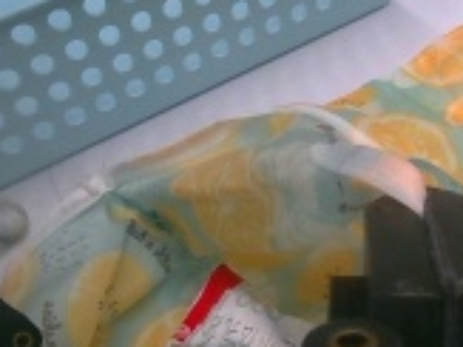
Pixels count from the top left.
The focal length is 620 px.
| camera-to-spot at pixel [285, 35] distance | 32.5cm. |
| the spot at pixel [109, 111] depth from viewpoint | 31.3cm. |
| more remote of the spot at pixel [66, 78] and the spot at pixel [225, 214] | The spot at pixel [66, 78]. |
| the spot at pixel [163, 240] z-depth | 23.5cm. |
| sensor-to-spot at pixel [44, 285] distance | 22.3cm. |
| sensor-to-spot at pixel [66, 279] distance | 22.4cm. |
